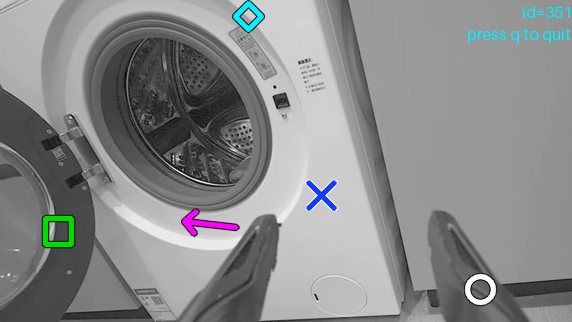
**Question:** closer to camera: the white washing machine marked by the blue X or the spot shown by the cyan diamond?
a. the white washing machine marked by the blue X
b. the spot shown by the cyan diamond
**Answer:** b. the spot shown by the cyan diamond

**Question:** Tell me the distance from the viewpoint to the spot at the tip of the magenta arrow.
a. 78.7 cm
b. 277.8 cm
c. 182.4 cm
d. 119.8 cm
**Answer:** a. 78.7 cm

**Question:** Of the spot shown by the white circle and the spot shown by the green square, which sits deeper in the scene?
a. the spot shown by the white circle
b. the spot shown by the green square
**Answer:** b. the spot shown by the green square

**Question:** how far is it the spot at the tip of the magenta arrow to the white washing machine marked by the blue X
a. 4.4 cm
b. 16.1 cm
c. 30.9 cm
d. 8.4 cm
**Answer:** c. 30.9 cm

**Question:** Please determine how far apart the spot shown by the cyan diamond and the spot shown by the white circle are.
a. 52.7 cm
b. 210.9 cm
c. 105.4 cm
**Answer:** a. 52.7 cm

